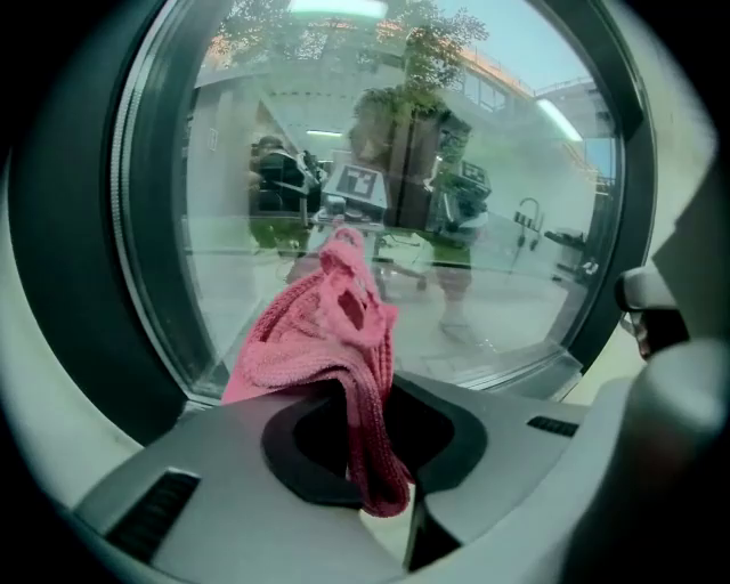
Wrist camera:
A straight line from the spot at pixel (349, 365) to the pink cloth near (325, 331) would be 0.02 meters long.
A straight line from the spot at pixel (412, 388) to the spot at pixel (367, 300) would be 0.05 meters long.
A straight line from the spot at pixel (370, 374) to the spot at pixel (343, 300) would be 0.04 meters long.
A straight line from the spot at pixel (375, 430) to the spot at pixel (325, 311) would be 0.07 meters long.
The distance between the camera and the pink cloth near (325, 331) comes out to 0.09 meters.
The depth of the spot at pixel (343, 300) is 0.09 meters.
